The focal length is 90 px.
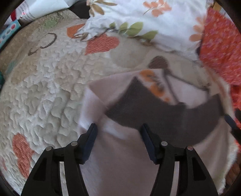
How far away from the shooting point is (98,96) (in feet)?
0.464

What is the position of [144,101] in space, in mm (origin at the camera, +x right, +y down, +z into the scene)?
(41, 2, 146)

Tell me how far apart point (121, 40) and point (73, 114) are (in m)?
0.205

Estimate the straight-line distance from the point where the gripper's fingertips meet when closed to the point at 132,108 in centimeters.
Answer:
3.1

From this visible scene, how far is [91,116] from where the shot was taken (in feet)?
0.421

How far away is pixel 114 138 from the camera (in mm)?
122

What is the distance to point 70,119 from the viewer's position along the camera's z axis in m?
0.124

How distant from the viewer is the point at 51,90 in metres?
0.129

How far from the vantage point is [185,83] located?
18.7cm

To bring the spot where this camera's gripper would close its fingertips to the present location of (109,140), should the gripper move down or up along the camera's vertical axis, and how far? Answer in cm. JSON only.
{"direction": "down", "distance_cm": 2.0}

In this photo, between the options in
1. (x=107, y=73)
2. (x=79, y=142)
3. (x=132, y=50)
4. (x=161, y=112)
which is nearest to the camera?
(x=79, y=142)

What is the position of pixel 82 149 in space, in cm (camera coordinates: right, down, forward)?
(-3.1, 4.1, 6.7)

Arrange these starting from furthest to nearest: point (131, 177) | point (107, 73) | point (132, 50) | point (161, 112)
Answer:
point (132, 50) → point (107, 73) → point (161, 112) → point (131, 177)

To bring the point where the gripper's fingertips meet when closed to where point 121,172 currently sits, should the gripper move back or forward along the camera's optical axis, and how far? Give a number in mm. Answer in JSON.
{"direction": "back", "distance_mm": 26}

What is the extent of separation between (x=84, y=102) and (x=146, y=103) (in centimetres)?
9.8

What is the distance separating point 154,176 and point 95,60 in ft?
0.767

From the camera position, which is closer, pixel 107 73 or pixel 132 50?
pixel 107 73

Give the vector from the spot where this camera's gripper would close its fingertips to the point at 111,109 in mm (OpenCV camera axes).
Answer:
(-11, -23, 3)

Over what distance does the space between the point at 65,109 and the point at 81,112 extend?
0.027 meters

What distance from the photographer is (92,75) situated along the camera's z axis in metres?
0.157

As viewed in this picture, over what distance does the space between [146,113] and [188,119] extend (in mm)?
101

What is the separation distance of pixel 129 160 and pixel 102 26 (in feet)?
0.991

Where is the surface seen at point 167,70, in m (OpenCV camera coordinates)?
(0.117, -0.075, 0.194)

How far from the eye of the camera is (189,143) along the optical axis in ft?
0.412

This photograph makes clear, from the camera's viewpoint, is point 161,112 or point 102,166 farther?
point 161,112

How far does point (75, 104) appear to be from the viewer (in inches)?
5.25
